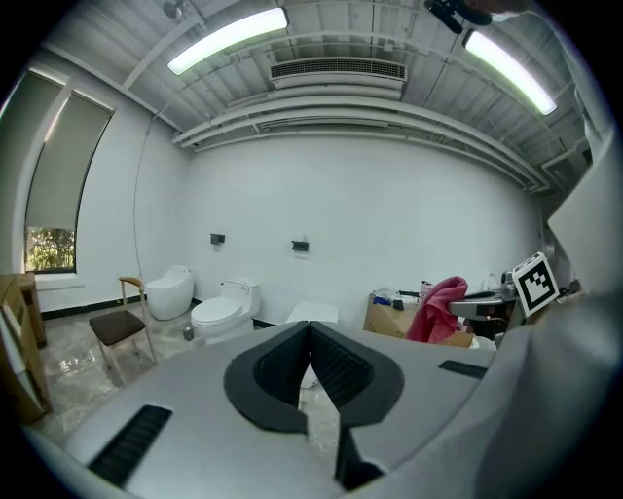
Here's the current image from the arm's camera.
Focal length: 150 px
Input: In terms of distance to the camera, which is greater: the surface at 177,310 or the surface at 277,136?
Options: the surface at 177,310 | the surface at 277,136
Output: the surface at 277,136
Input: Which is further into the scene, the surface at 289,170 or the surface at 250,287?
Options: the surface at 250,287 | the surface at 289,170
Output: the surface at 289,170
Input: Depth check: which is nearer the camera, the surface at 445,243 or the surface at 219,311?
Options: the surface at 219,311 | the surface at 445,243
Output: the surface at 219,311
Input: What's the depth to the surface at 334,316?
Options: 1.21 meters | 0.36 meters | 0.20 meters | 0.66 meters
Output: 1.21 meters
